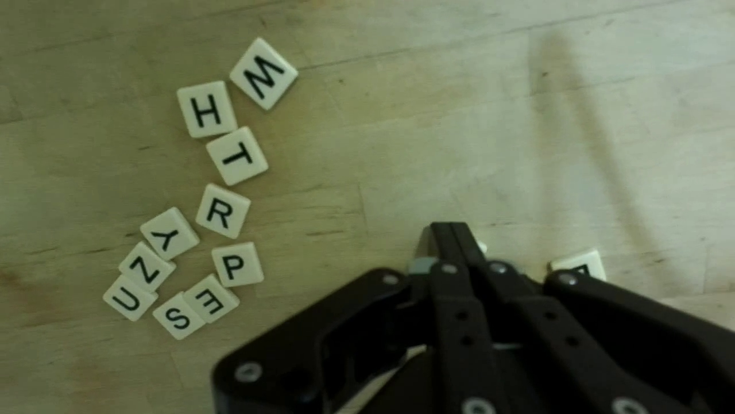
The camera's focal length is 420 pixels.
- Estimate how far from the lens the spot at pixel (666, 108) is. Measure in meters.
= 0.153
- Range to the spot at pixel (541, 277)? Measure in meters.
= 0.179
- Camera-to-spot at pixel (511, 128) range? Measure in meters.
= 0.159
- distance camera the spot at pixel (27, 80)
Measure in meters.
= 0.166
